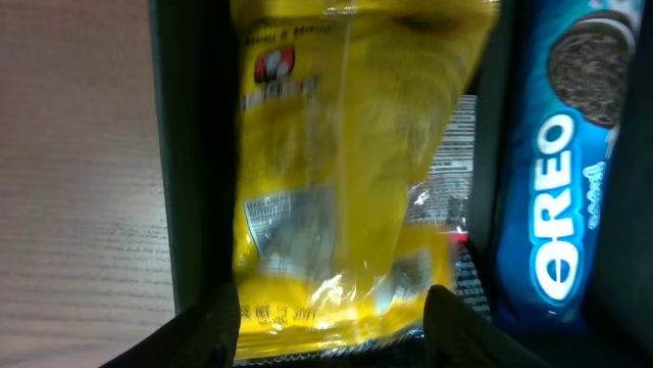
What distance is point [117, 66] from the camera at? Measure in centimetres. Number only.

15.2

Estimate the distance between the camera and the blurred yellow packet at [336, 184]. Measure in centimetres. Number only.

11.8

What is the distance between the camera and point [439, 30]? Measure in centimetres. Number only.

12.4

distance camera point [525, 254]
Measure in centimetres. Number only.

15.7

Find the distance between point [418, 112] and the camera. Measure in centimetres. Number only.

12.4

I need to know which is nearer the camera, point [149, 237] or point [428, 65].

point [428, 65]

